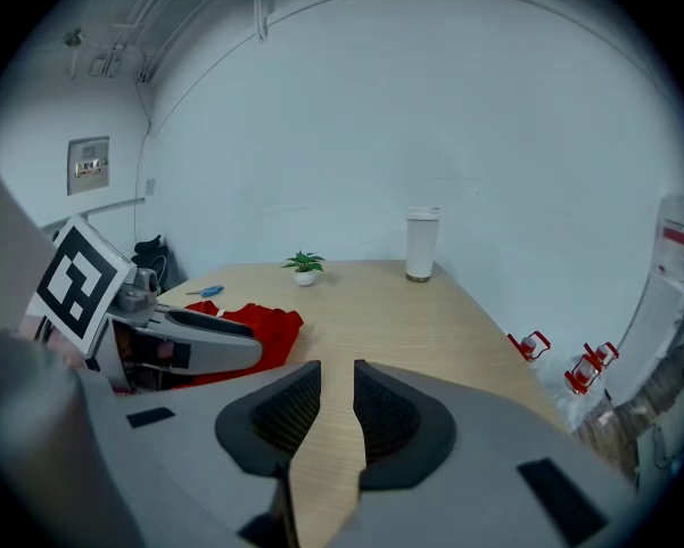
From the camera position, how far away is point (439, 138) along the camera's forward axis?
0.461 meters

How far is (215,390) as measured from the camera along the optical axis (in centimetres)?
5.8

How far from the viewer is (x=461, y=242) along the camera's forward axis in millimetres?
560

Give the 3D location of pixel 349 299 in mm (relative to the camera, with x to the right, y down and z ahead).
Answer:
(18, 57, 390)

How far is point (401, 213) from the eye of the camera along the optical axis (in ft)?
1.976

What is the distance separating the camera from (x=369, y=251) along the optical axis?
69.3 cm

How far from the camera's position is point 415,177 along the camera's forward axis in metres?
0.539

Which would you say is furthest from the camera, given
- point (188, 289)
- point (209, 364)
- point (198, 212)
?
point (198, 212)

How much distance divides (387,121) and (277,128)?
1.583 feet

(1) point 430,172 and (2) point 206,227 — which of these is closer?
(1) point 430,172

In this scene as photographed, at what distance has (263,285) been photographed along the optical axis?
498 mm

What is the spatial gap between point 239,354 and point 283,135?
0.863m

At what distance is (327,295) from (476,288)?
23.47 inches

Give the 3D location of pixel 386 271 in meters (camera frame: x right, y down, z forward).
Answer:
(0.141, -0.007, 0.538)

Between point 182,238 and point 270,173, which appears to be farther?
point 182,238

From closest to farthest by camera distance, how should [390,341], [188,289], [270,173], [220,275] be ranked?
[390,341], [188,289], [220,275], [270,173]

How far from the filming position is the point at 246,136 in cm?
67.0

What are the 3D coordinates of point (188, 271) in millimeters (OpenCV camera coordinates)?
(-1440, -27, 1294)

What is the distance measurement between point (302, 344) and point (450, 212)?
2.051 feet

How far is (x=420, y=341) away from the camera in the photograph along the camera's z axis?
0.248 metres

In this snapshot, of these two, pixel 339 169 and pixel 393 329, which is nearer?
pixel 393 329

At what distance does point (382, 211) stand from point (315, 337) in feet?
1.725

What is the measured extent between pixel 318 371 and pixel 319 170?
728 mm
